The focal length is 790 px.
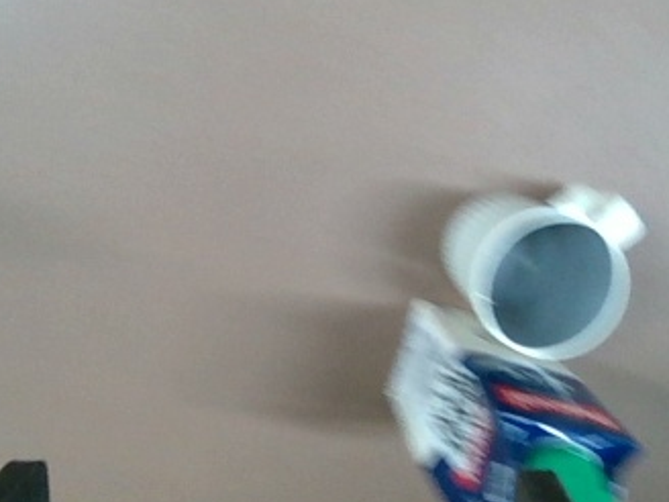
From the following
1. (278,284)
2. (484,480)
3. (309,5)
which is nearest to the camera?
(484,480)

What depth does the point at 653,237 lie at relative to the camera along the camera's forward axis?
1.763 feet

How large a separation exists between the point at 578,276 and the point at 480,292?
0.254 feet

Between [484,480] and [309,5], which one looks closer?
[484,480]

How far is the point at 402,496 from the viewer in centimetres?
55.9

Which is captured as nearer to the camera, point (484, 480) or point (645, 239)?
point (484, 480)

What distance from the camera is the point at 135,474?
1.775 ft

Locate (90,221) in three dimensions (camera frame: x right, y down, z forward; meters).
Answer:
(-0.157, -0.019, 0.507)

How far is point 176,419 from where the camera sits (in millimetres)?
536

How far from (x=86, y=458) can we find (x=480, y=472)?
28.9cm

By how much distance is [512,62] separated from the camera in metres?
0.508

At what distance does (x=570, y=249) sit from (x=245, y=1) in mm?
254

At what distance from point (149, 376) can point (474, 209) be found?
24.1 cm

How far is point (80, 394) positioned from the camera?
528 mm

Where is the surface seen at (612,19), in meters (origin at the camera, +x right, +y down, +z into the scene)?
(0.181, -0.151, 0.507)

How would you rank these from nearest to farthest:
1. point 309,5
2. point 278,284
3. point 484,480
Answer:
1. point 484,480
2. point 309,5
3. point 278,284

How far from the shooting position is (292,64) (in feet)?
1.633

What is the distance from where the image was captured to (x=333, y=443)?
548 millimetres

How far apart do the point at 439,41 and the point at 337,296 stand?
7.04 inches

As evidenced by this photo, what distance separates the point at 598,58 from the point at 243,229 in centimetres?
25.8

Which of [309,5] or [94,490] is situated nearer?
[309,5]

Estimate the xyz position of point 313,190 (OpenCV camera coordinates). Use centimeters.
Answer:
(-1.4, -3.9, 51.4)

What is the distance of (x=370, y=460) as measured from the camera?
1.810 ft
